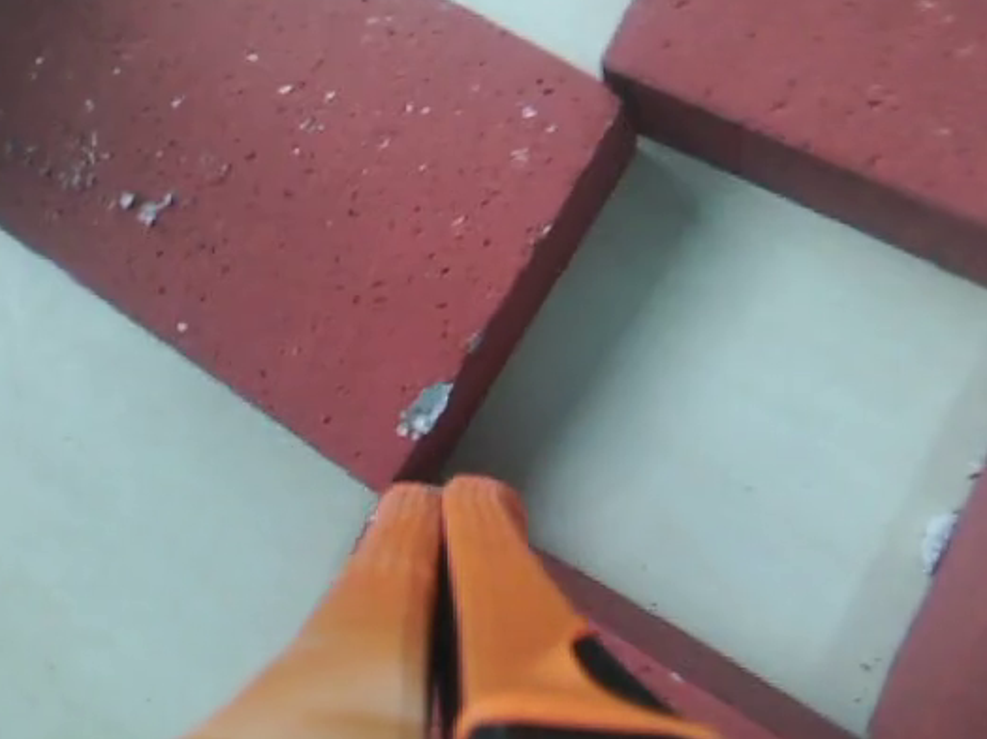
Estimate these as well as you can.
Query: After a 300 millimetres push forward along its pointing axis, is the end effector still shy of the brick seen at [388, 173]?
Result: no
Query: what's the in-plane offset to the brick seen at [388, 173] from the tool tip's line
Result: left by 14 millimetres, up by 21 millimetres
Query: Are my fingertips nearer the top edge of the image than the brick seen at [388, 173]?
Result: no
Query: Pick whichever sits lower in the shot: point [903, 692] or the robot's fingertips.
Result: point [903, 692]
